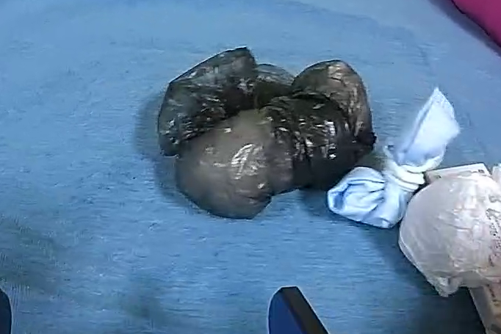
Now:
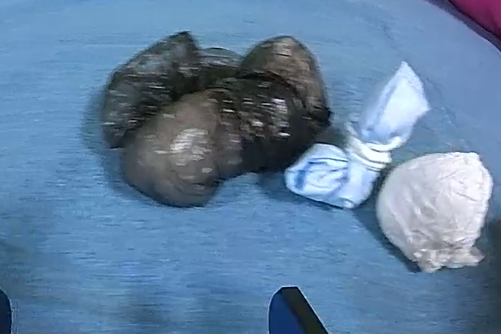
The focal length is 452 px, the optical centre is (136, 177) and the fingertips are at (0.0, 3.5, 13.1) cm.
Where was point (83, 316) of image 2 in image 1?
[127, 318]
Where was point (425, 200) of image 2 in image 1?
[456, 226]
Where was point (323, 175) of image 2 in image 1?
[361, 196]
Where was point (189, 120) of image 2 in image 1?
[246, 135]
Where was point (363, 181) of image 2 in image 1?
[400, 202]
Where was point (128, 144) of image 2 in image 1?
[184, 154]
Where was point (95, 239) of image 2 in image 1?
[143, 243]
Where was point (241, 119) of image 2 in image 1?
[295, 138]
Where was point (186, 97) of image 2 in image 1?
[243, 112]
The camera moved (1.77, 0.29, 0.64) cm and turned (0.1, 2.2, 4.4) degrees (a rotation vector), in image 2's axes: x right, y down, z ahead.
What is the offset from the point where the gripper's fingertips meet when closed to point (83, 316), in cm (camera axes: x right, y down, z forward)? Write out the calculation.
In image 1: (127, 318)
Lens distortion: too large to triangulate
Depth by eye ~ 18.6 cm
Right of the camera ~ -2.3 cm
Down from the camera ~ 6.0 cm
Offset = (right, down, depth) - fingertips = (-2.3, 6.0, 18.6) - (0.0, 3.5, 13.1) = (-2.3, 2.5, 5.5) cm
If I closed now, would that point be between the fingertips? no
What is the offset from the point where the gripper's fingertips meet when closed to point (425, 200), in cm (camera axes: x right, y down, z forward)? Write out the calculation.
In image 1: (456, 226)
Lens distortion: too large to triangulate
Depth by eye ~ 16.3 cm
Right of the camera ~ 12.3 cm
Down from the camera ~ 1.0 cm
Offset = (right, down, depth) - fingertips = (12.3, 1.0, 16.3) - (0.0, 3.5, 13.1) = (12.3, -2.5, 3.2) cm
If I closed now, would that point be between the fingertips? no
